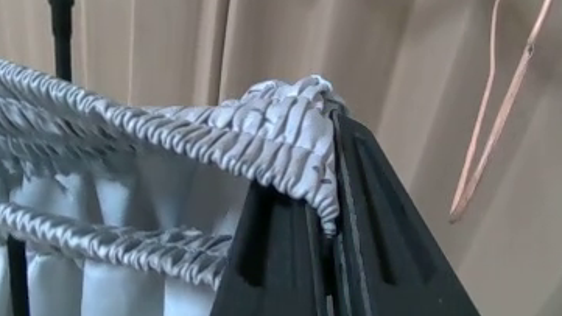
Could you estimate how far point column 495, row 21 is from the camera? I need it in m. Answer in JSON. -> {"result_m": 0.62}
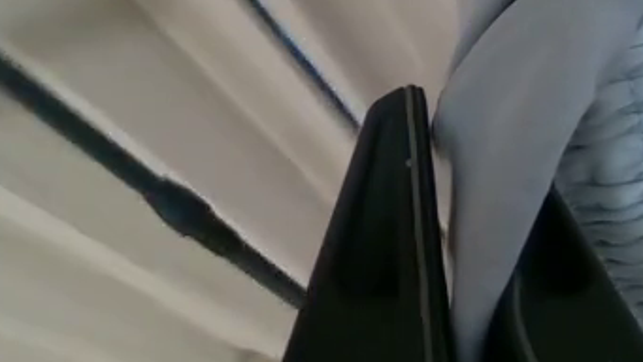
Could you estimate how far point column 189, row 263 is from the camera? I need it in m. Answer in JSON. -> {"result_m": 1.05}
